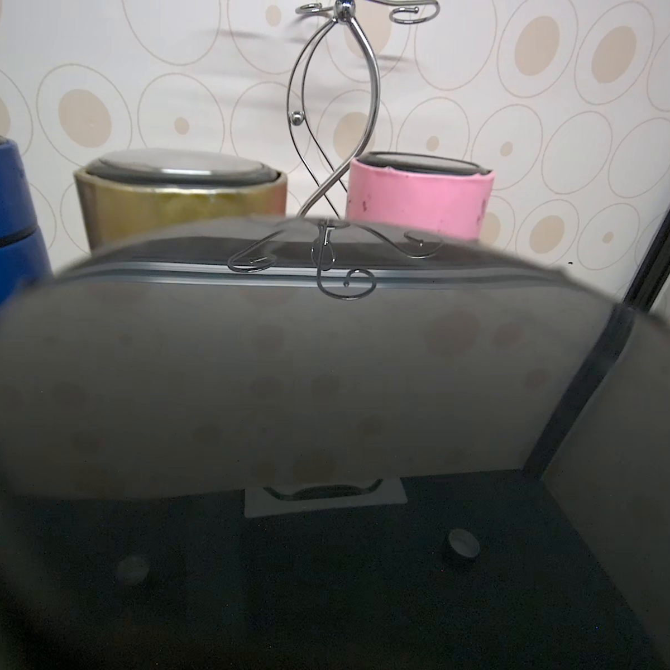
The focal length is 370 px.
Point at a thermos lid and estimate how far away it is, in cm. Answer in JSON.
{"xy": [134, 166], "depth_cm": 9.9}
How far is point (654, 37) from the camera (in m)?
0.481
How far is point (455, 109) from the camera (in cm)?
49.8
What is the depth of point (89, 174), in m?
0.100
